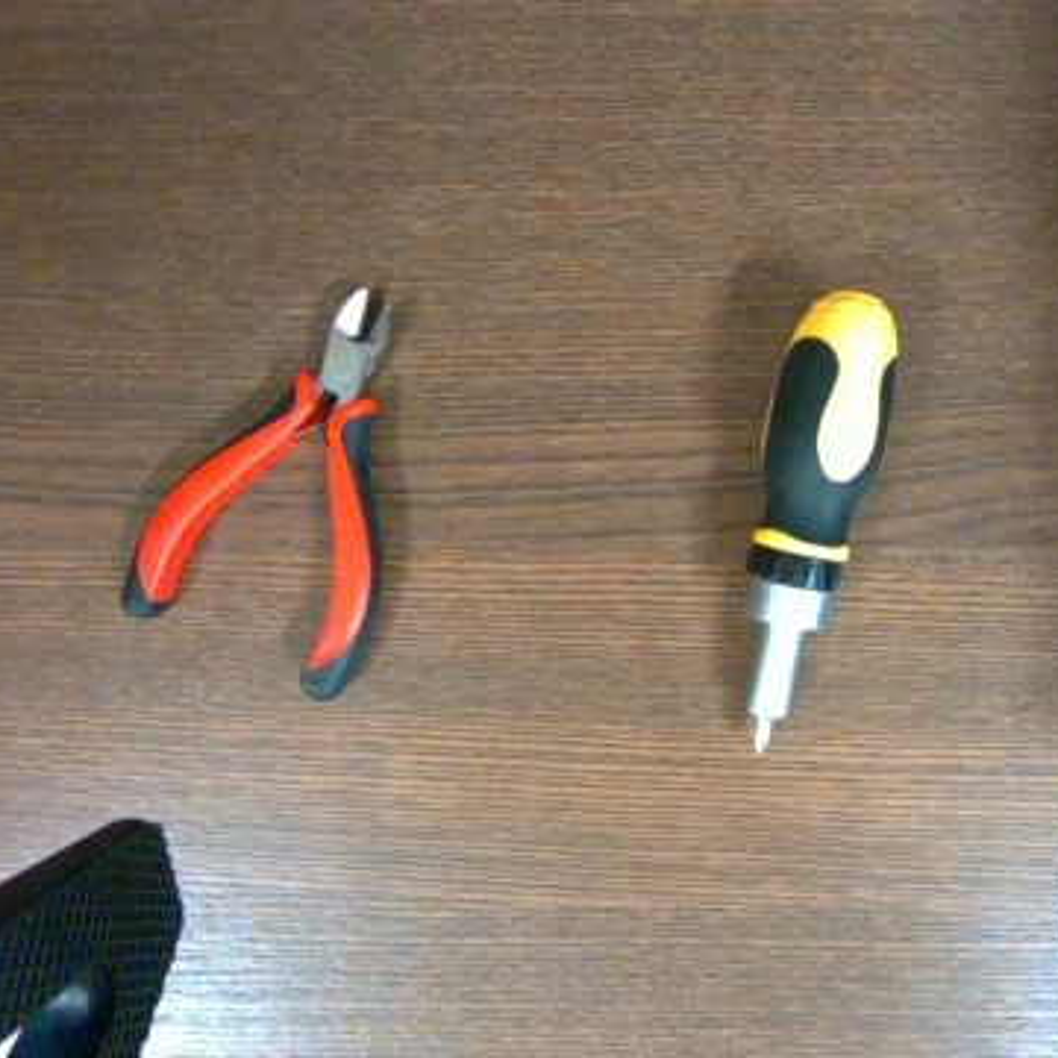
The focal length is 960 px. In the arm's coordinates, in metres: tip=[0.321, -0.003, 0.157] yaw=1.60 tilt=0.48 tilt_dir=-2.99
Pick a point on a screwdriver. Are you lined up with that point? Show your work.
Screwdriver: pixel (827, 415)
Where the gripper would land: (665, 669)
Error right in the picture ≈ 0.039 m
Error up in the picture ≈ 0.065 m
Picture right, in the arm's axes = (cos(yaw), sin(yaw)) = (cos(1.60), sin(1.60)) = (-0.029, 1.000)
Picture up, in the arm's axes = (-sin(yaw), cos(yaw)) = (-1.000, -0.029)
Move = error right × picture right + error up × picture up = 0.039 × (-0.029, 1.000) + 0.065 × (-1.000, -0.029) = (-0.066, 0.037) m
Target = tip + move = (0.321, -0.003) + (-0.066, 0.037) = (0.255, 0.034) m
Distance to move = √((-0.066)² + 0.037²) = 0.076 m
Lined up (within 0.02 m)? 0.076 ≥ 0.02, so no
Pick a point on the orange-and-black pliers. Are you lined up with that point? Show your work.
Orange-and-black pliers: pixel (324, 401)
Where the gripper would land: (665, 669)
Error right in the picture ≈ -0.093 m
Error up in the picture ≈ 0.072 m
Picture right, in the arm's axes = (cos(yaw), sin(yaw)) = (cos(1.60), sin(1.60)) = (-0.029, 1.000)
Picture up, in the arm's axes = (-sin(yaw), cos(yaw)) = (-1.000, -0.029)
Move = error right × picture right + error up × picture up = -0.093 × (-0.029, 1.000) + 0.072 × (-1.000, -0.029) = (-0.069, -0.095) m
Target = tip + move = (0.321, -0.003) + (-0.069, -0.095) = (0.252, -0.098) m
Distance to move = √((-0.069)² + (-0.095)²) = 0.117 m
Lined up (within 0.02 m)? 0.117 ≥ 0.02, so no
